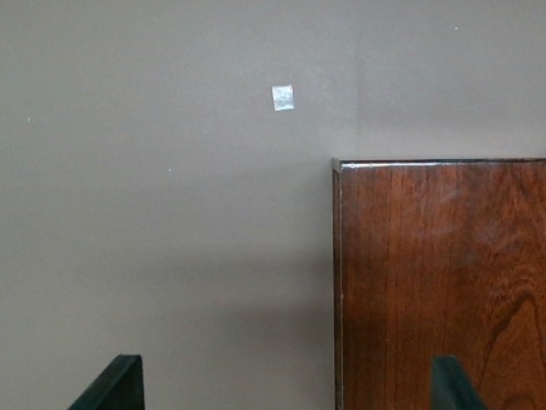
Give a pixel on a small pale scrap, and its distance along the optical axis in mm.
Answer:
(283,97), 602 mm

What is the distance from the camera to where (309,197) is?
2.008ft

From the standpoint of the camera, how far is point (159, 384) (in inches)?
25.59

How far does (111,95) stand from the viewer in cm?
61.7

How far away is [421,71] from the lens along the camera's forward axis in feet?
1.924

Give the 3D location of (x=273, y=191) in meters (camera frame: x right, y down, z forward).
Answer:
(0.001, -0.018, 0.615)

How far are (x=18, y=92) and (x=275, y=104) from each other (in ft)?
1.041

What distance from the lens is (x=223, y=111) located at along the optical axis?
609 millimetres

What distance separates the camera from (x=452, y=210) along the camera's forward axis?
1.292 ft

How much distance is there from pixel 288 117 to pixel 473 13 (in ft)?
0.866

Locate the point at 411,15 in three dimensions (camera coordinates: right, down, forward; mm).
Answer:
(171, -233, 580)

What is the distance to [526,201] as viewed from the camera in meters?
0.389

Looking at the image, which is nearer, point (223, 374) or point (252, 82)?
point (252, 82)

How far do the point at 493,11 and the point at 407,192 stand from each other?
0.332 meters

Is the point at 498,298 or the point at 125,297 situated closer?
the point at 498,298

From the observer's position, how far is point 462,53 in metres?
0.580

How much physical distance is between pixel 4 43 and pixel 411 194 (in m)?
0.531

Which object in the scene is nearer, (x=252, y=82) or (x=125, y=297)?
(x=252, y=82)
